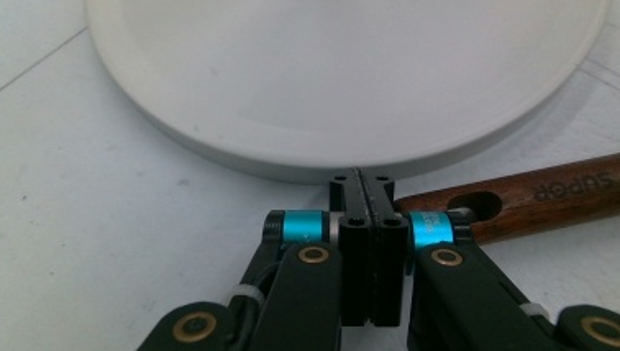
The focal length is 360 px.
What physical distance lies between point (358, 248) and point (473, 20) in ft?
0.329

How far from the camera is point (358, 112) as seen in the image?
0.375ft

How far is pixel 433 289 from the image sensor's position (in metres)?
0.058

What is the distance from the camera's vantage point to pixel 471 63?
11.7 centimetres

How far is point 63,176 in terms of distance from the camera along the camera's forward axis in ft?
0.419

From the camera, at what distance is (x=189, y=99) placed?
123mm

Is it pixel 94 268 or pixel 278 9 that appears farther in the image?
pixel 278 9

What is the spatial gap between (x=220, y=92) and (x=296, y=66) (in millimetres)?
27

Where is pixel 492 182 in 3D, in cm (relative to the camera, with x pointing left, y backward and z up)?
(-4.7, -8.9, -0.2)

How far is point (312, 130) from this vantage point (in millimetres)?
114

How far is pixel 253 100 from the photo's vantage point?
12.0cm

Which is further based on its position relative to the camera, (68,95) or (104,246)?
(68,95)

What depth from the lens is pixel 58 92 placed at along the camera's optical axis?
5.59 inches

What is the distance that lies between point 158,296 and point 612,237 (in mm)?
138

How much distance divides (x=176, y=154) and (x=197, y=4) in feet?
0.200

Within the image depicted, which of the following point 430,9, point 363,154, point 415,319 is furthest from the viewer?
point 430,9

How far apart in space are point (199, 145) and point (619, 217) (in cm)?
13.3

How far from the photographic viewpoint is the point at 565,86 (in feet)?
0.402

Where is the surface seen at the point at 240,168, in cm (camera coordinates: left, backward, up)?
(2.3, -12.0, 0.2)

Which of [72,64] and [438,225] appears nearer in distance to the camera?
[438,225]

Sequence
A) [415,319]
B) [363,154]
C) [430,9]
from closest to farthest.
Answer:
[415,319], [363,154], [430,9]

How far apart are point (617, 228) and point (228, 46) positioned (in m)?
0.140

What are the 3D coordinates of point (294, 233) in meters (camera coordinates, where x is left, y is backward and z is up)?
(0.003, -0.077, -0.013)
